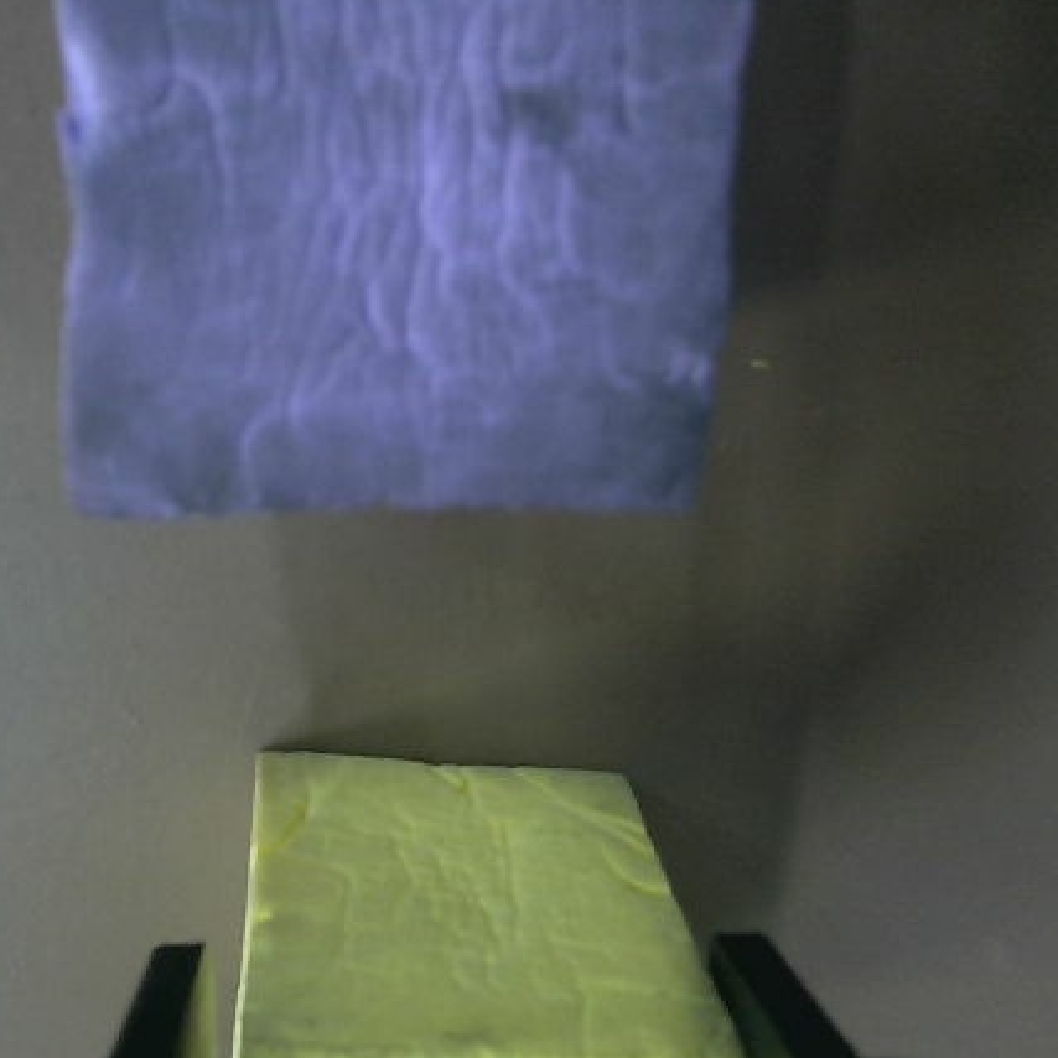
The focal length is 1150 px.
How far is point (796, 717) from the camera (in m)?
0.184
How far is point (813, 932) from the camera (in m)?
0.201
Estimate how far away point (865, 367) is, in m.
0.163
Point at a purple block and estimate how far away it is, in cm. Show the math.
Location: (400, 231)
Edge pixels: (75, 244), (727, 244)
Span in the image = 727 − 75 = 652 px
Real span ≈ 5.4 cm
Distance from the camera = focal length × real span ÷ span in the image = 1150 × 5.4 ÷ 652 = 9.5 cm
